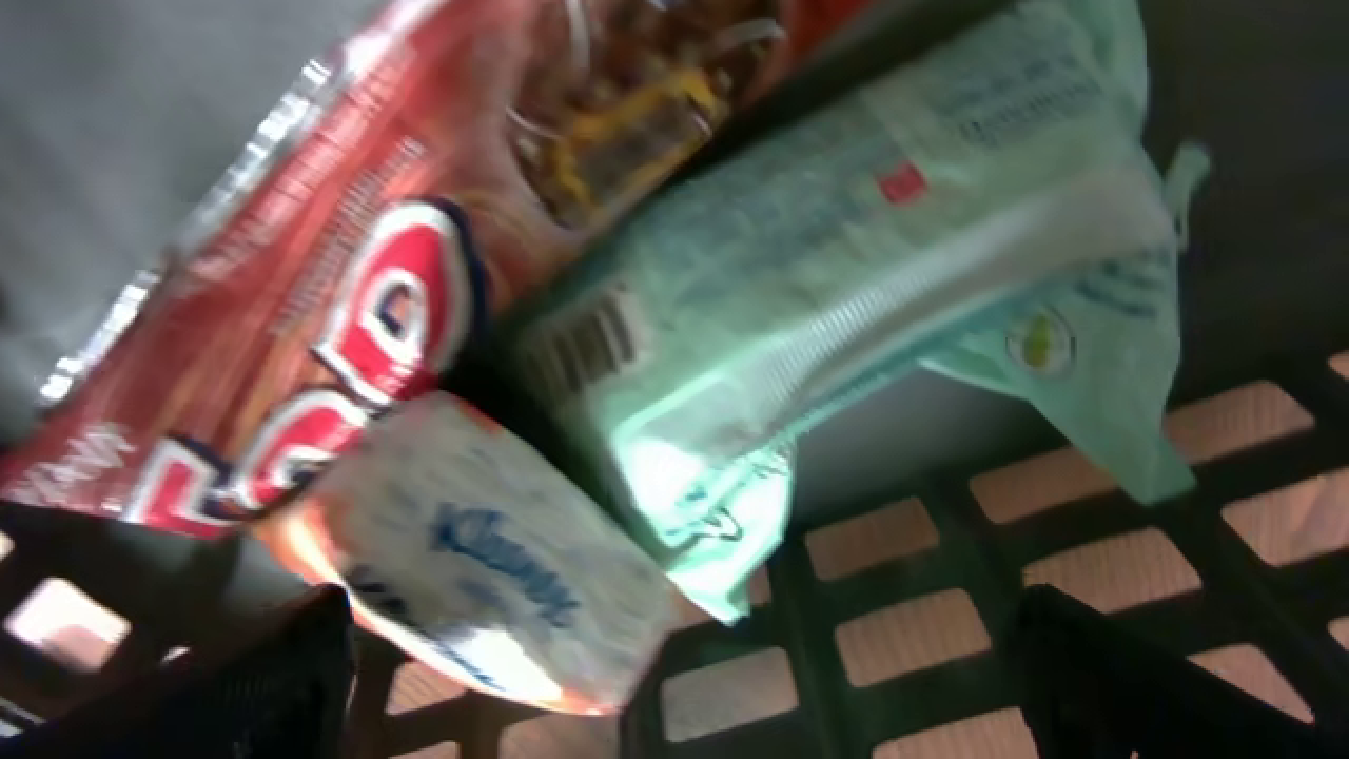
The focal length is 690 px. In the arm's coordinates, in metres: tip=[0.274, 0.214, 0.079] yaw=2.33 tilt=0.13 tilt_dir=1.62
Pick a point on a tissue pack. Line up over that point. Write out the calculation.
Tissue pack: pixel (475, 559)
Where the gripper would land: (662, 522)
Gap right in the image ≈ -0.028 m
Gap up in the image ≈ 0.005 m (measured in the arm's xy plane; from this camera angle, the point appears below the landing spot)
Image right, in the arm's axes = (cos(yaw), sin(yaw)) = (cos(2.33), sin(2.33)) = (-0.688, 0.725)
Image up, in the arm's axes = (-sin(yaw), cos(yaw)) = (-0.725, -0.688)
Move = gap right · image right + gap up · image up = -0.028 · (-0.688, 0.725) + 0.005 · (-0.725, -0.688) = (0.016, -0.024) m
Target = tip + move = (0.274, 0.214) + (0.016, -0.024) = (0.290, 0.190) m
Length of the move = √(0.016² + (-0.024)²) = 0.029 m
Lined up to begin with (within 0.02 m)? 0.029 ≥ 0.02, so no
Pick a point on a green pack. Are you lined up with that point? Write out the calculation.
Green pack: pixel (886, 275)
Where the gripper would land: (662, 522)
Gap right in the image ≈ 0.030 m
Gap up in the image ≈ 0.043 m
Image right, in the arm's axes = (cos(yaw), sin(yaw)) = (cos(2.33), sin(2.33)) = (-0.688, 0.725)
Image up, in the arm's axes = (-sin(yaw), cos(yaw)) = (-0.725, -0.688)
Move = gap right · image right + gap up · image up = 0.030 · (-0.688, 0.725) + 0.043 · (-0.725, -0.688) = (-0.052, -0.008) m
Target = tip + move = (0.274, 0.214) + (-0.052, -0.008) = (0.222, 0.206) m
Length of the move = √((-0.052)² + (-0.008)²) = 0.053 m
Lined up (within 0.02 m)? 0.053 ≥ 0.02, so no
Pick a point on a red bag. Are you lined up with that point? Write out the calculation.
Red bag: pixel (317, 317)
Where the gripper would land: (662, 522)
Gap right in the image ≈ -0.052 m
Gap up in the image ≈ 0.033 m
Image right, in the arm's axes = (cos(yaw), sin(yaw)) = (cos(2.33), sin(2.33)) = (-0.688, 0.725)
Image up, in the arm's axes = (-sin(yaw), cos(yaw)) = (-0.725, -0.688)
Move = gap right · image right + gap up · image up = -0.052 · (-0.688, 0.725) + 0.033 · (-0.725, -0.688) = (0.012, -0.060) m
Target = tip + move = (0.274, 0.214) + (0.012, -0.060) = (0.286, 0.154) m
Length of the move = √(0.012² + (-0.060)²) = 0.061 m
Lined up (within 0.02 m)? 0.061 ≥ 0.02, so no
